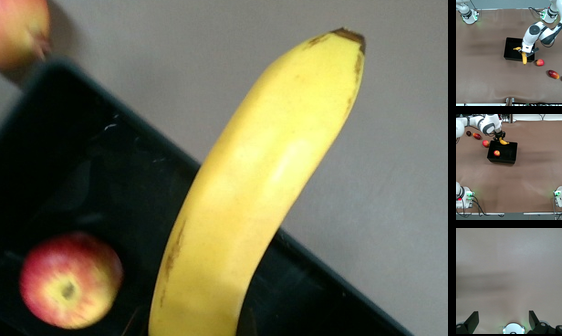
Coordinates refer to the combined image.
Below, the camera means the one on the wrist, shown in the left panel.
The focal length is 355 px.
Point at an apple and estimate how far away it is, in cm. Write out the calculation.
Pixel: (70, 279)
Edges: (25, 261), (115, 299)
Span in the image = sqrt((115 - 25)^2 + (299 - 261)^2) = 98 px
True span: about 7.1 cm
Distance = focal length * true span / span in the image = 355 * 7.1 / 98 = 25.7 cm
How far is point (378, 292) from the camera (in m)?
0.35
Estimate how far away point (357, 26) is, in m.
0.30
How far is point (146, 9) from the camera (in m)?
0.29
